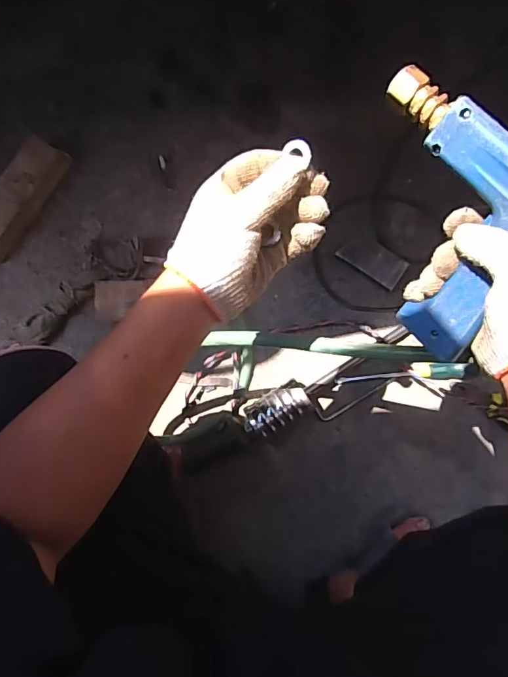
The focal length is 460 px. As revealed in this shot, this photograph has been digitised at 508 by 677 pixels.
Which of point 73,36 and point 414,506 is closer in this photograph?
point 414,506

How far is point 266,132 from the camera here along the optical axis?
83.6 centimetres

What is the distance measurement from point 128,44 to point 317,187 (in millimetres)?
727

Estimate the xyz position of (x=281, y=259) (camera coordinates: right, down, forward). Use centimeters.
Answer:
(2.5, -6.4, 37.5)

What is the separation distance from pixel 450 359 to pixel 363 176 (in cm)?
52.3

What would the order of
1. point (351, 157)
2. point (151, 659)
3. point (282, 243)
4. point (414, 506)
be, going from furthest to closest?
point (351, 157) → point (414, 506) → point (282, 243) → point (151, 659)

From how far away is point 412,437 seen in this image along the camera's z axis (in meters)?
0.74

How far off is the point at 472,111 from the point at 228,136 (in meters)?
0.62

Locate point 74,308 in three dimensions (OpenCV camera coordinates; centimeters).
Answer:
(-30.4, -5.0, 81.1)

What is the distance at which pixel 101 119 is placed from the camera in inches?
33.59

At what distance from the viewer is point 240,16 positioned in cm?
86.3

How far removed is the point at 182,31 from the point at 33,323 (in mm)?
600

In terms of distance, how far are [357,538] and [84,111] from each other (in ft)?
2.89

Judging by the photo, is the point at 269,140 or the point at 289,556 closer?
the point at 289,556

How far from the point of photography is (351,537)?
719 millimetres

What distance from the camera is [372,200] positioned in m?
0.79

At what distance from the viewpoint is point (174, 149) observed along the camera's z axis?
849 mm

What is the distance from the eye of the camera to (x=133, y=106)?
33.86 inches

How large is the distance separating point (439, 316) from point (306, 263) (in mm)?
452

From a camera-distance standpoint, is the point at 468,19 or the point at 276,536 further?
the point at 468,19

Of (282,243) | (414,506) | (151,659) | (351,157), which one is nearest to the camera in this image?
(151,659)

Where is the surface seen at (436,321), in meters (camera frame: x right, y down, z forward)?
(0.150, -0.014, 0.361)

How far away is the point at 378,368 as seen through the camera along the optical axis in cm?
77.8
